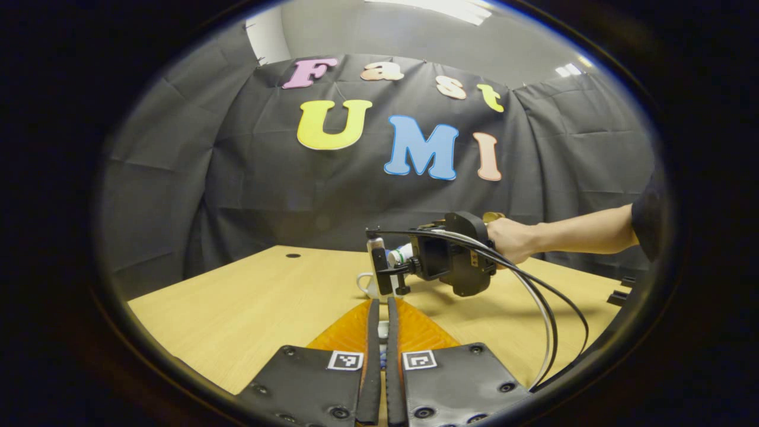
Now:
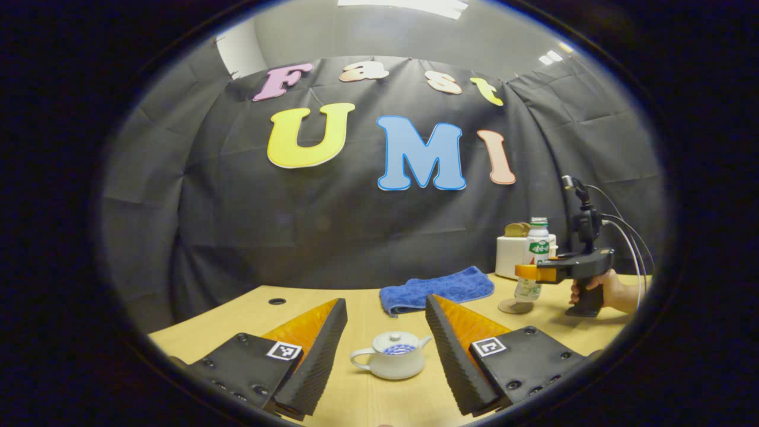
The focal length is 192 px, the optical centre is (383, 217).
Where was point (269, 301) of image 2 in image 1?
[286, 255]
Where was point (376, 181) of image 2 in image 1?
[383, 166]
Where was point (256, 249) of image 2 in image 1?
[278, 213]
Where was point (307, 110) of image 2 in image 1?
[332, 103]
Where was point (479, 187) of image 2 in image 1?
[467, 180]
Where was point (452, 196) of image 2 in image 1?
[443, 184]
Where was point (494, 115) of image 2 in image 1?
[492, 120]
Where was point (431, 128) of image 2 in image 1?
[432, 128]
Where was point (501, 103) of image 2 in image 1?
[502, 110]
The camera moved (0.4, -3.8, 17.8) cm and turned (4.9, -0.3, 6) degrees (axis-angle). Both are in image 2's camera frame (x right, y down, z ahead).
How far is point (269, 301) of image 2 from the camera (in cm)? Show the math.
Same point in image 1: (286, 255)
Lens distortion: too large to triangulate
Depth by eye ~ 46.1 cm
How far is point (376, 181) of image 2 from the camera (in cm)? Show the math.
Same point in image 1: (383, 166)
Lens distortion: too large to triangulate
Depth by eye ~ 63.6 cm
